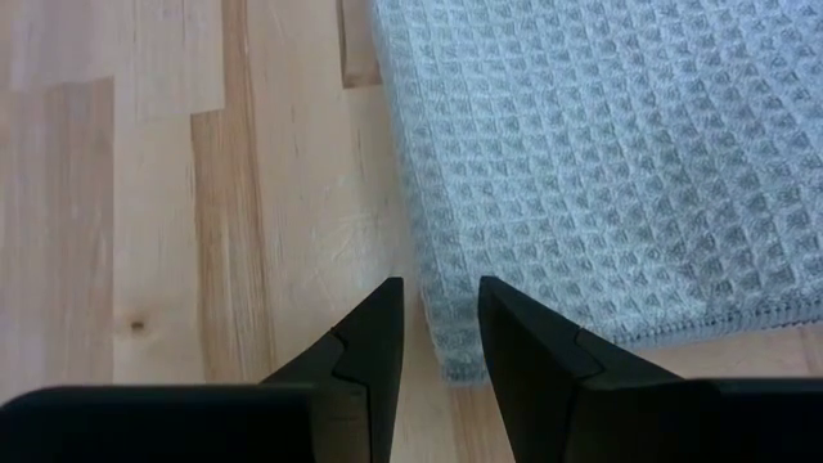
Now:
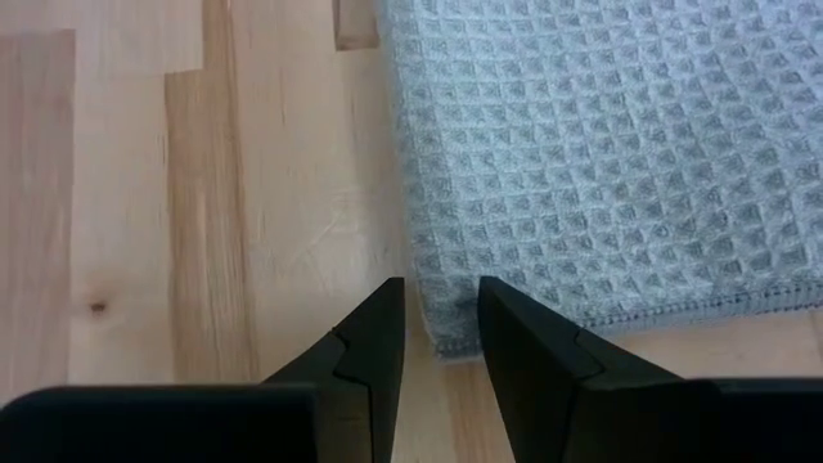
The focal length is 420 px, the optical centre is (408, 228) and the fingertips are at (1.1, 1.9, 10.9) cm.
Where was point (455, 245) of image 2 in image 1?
[457, 270]
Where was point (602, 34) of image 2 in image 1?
[591, 67]
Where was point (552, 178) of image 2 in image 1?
[548, 205]
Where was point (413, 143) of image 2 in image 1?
[416, 178]
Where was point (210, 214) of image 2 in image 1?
[233, 240]
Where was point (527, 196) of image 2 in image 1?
[526, 222]
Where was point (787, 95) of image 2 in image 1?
[769, 121]
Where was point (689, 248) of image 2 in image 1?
[682, 270]
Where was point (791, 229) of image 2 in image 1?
[777, 250]
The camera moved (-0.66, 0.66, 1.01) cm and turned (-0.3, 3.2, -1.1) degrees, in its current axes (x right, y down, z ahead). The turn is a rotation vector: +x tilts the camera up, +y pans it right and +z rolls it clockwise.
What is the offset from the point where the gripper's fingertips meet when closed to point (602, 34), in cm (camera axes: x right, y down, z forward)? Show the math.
Match in image 1: (591, 67)
Lens distortion: small
Without the rotation = (591, 67) rotated by (0.3, -3.2, 1.1) degrees = (567, 71)
Parallax in y = 71 − 34 = 37 px
Pixels from centre = 71 − 228 = -157 px
Depth = (focal length × move down − pixels from centre × move ahead) ÷ parallax = (420 × 0.66 − (-157) × 1.01) ÷ 37 = (277.2 − (-158.57)) ÷ 37 = 435.77 ÷ 37 = 11.8 cm
Right of the camera = (x − centre x) × depth ÷ focal length = (602 − 408) × 11.8 ÷ 420 = 5.5 cm
Down from the camera = (y − centre y) × depth ÷ focal length = (34 − 228) × 11.8 ÷ 420 = -5.5 cm
Offset = (right, down, depth) − fingertips = (5.5, -5.5, 11.8) − (1.1, 1.9, 10.9) = (4.4, -7.4, 0.9) cm
If I closed now, would that point be between the fingertips? no
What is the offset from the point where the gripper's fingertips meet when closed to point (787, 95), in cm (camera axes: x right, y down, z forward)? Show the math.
Match in image 1: (769, 121)
Lens distortion: small
Without the rotation = (769, 121) rotated by (0.3, -3.2, 1.1) degrees = (732, 130)
Parallax in x = 732 − 787 = -55 px
Pixels from centre = 732 − 408 = 324 px
Depth = (focal length × move right − pixels from centre × move ahead) ÷ parallax = (420 × (-0.66) − 324 × 1.01) ÷ (-55) = (-277.2 − 327.24) ÷ (-55) = -604.44 ÷ (-55) = 11.0 cm
Right of the camera ≈ 10.1 cm
Down from the camera ≈ -3.5 cm
Offset = (right, down, depth) − fingertips = (10.1, -3.5, 11.0) − (1.1, 1.9, 10.9) = (9.0, -5.4, 0.1) cm
If I closed now, would that point be between the fingertips? no
